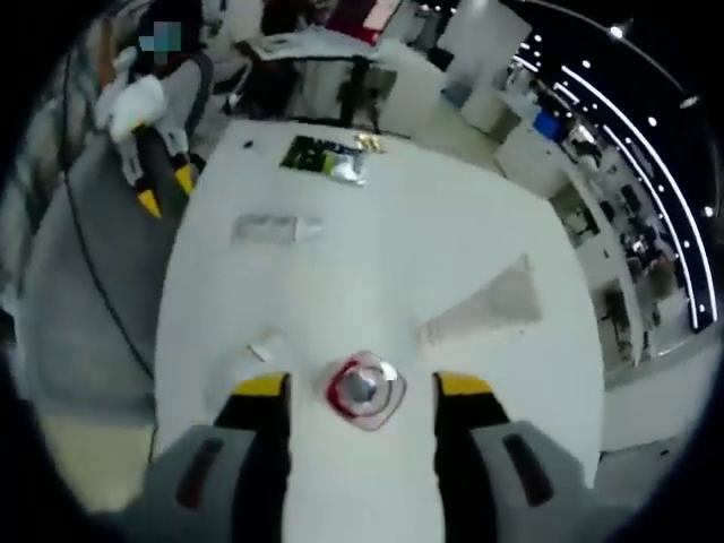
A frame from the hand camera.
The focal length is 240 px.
Can you tell how far the point at <476, 224> is from the camera? Roughly is fine.

approx. 463 millimetres

Please report the distance between the lens and the point at <394, 109>. Roughly is fine.

approx. 1659 millimetres

Say the depth of the point at <432, 450>. Roughly is fine.

approx. 241 millimetres

Give me the range from the camera to the point at <256, 270>. Roughly is fine.

approx. 281 millimetres

how far between the point at <476, 224> and the point at <256, 270>
Roughly is fine.

approx. 434 millimetres

the depth at the point at <462, 183>? Roughly is fine.

approx. 521 millimetres

What is the true 3D distance from the point at <462, 183> to the point at <432, 450>? Roughly is fine.

approx. 557 millimetres

